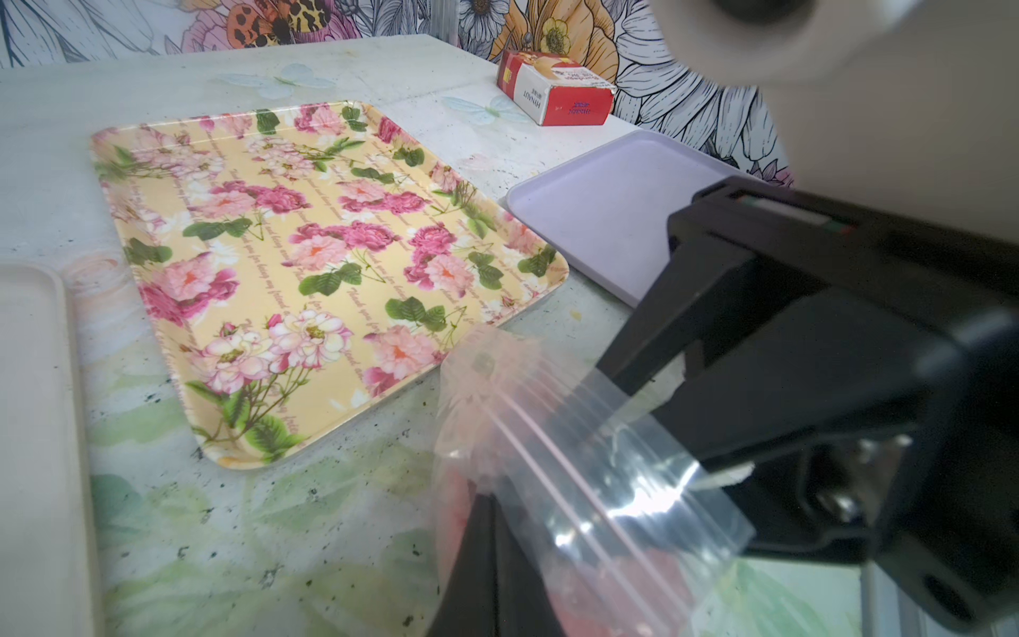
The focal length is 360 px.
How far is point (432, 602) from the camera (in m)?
0.13
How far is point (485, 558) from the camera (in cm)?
7.0
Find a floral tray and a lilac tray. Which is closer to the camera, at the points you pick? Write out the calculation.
Floral tray: pixel (320, 257), depth ≈ 22.5 cm
Lilac tray: pixel (599, 206), depth ≈ 33.2 cm
Comparison: 22.5 < 33.2
Closer to the camera: floral tray
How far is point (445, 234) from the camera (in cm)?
26.4
